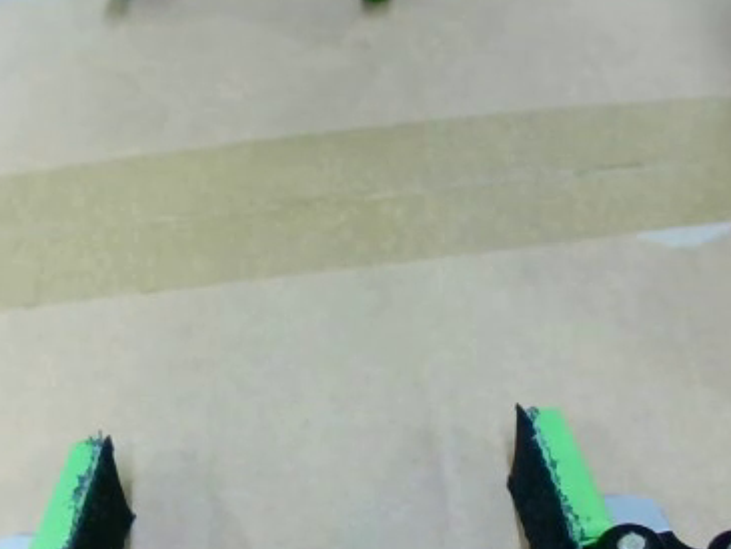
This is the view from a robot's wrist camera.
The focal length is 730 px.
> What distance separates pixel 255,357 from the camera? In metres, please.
0.166
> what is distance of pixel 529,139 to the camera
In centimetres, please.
20.0
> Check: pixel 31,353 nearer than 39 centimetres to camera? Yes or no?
yes
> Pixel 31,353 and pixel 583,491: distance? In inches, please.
5.1
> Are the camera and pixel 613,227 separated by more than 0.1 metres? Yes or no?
yes
